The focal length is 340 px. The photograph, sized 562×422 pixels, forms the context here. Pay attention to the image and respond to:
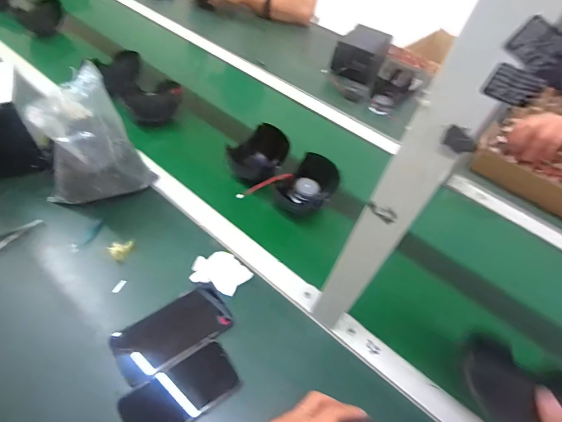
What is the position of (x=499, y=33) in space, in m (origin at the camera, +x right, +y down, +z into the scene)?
(0.119, -0.097, 0.206)

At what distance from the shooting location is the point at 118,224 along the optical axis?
56.3cm

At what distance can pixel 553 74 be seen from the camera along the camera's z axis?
951mm

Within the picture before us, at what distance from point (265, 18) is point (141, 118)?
71.3 centimetres

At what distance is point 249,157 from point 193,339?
1.276ft

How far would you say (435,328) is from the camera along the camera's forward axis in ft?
2.295

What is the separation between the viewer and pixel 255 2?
3.874 ft

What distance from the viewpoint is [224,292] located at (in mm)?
508

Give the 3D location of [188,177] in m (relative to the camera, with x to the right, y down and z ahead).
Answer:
(-0.227, -0.079, 0.817)

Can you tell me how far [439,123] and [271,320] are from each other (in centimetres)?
36.9

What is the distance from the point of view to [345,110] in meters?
1.039

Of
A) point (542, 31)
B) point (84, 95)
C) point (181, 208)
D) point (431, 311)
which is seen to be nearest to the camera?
point (542, 31)

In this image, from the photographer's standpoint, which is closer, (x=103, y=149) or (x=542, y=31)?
(x=542, y=31)

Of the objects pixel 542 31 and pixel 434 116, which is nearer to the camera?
pixel 542 31

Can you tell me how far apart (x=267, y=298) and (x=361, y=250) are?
0.207m

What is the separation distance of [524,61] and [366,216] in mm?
169

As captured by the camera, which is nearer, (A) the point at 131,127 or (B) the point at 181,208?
(B) the point at 181,208

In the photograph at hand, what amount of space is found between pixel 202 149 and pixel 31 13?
622mm

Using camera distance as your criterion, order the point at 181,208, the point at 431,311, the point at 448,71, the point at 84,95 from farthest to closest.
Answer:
the point at 431,311 → the point at 181,208 → the point at 84,95 → the point at 448,71

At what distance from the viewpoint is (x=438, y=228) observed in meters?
0.778

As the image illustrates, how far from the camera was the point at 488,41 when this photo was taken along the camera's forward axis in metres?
0.210

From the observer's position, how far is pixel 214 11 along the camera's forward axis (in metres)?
1.249

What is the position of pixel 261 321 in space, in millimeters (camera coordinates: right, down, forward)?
(-31, 170, 506)
